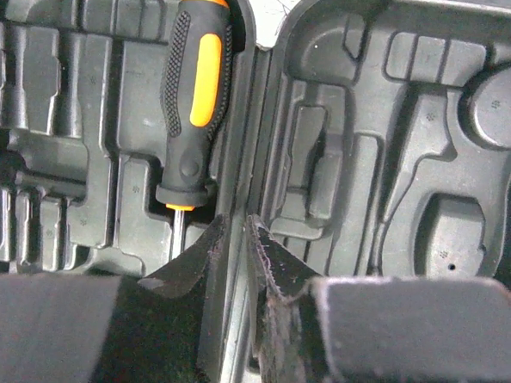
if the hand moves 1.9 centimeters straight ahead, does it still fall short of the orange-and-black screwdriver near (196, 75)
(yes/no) yes
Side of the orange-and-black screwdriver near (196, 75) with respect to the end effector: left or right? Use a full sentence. The side of the gripper that the orange-and-black screwdriver near (196, 75) is on is the left.
